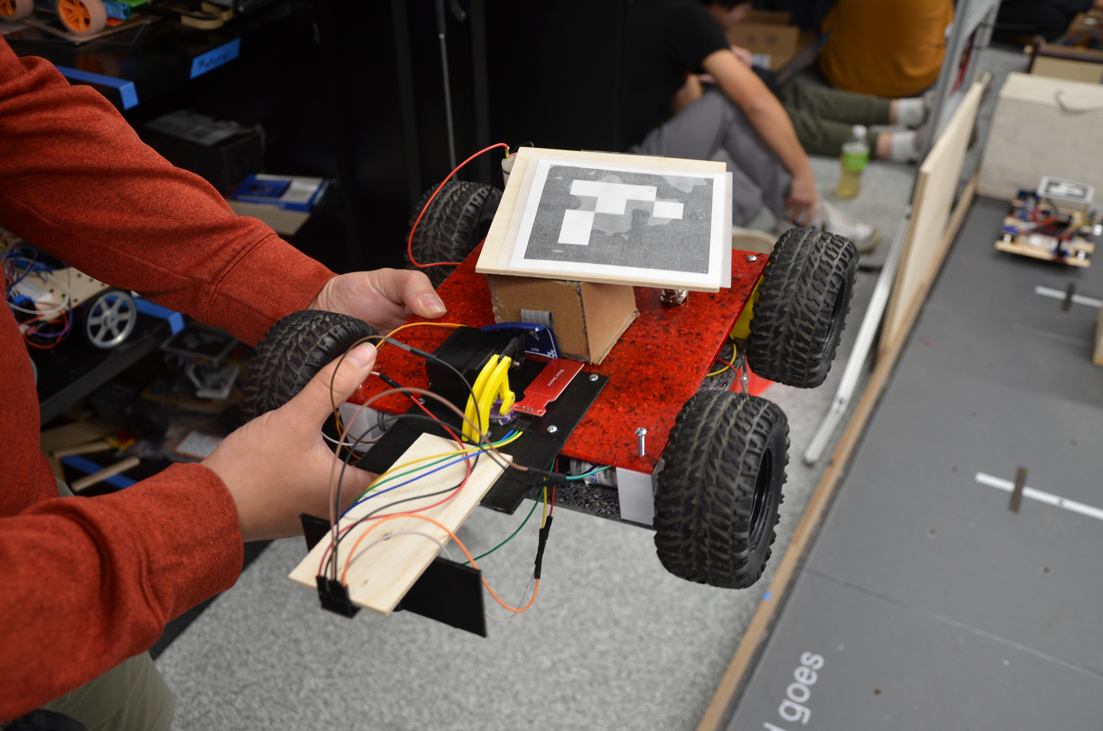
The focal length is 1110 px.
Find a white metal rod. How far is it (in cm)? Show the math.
Location: (862, 345)
Opposite edges: (813, 464), (910, 205)
Size in pixels = sqrt((910 - 813)**2 + (464 - 205)**2) = 277 px
Physical size ~ 41.7 cm
Depth = focal length * physical size / size in pixels = 1110 * 41.7 / 277 = 167.1 cm
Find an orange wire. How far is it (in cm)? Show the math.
Location: (458, 543)
Opposite edges: (363, 532), (537, 590)
Size in pixels = sqrt((537 - 363)**2 + (590 - 532)**2) = 183 px
Physical size ~ 10.4 cm
Depth = focal length * physical size / size in pixels = 1110 * 10.4 / 183 = 63.1 cm
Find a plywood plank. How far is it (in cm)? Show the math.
Location: (930, 212)
Opposite edges: (884, 349), (974, 84)
Size in pixels = sqrt((974 - 884)**2 + (349 - 84)**2) = 280 px
Physical size ~ 43.2 cm
Depth = focal length * physical size / size in pixels = 1110 * 43.2 / 280 = 171.3 cm
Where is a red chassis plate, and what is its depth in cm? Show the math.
Location: (630, 363)
Opposite edges: (378, 363), (719, 347)
Size in pixels = sqrt((719 - 378)**2 + (363 - 347)**2) = 341 px
Physical size ~ 23.1 cm
Depth = focal length * physical size / size in pixels = 1110 * 23.1 / 341 = 75.2 cm
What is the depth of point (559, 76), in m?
1.40
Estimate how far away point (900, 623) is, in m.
1.31
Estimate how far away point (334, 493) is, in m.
0.68
